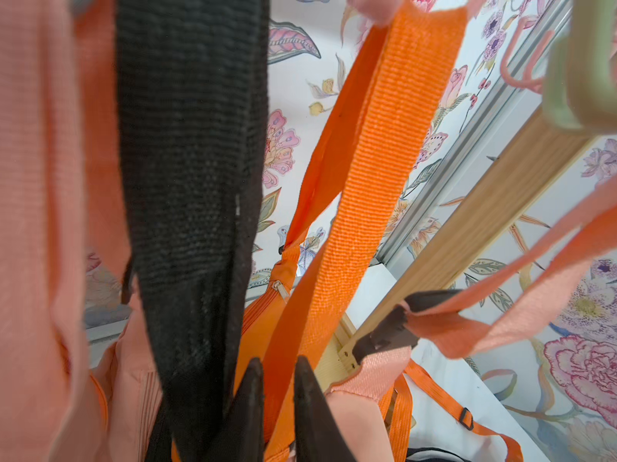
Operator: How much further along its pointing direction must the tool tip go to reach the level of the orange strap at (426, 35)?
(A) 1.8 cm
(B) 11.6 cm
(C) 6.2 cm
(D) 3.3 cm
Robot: (D)
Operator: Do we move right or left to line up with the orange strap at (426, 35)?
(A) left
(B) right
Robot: (B)
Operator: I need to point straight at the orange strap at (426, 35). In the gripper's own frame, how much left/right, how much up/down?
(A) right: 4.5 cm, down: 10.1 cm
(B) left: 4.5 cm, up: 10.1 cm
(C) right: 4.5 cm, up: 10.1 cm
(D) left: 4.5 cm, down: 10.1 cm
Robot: (C)
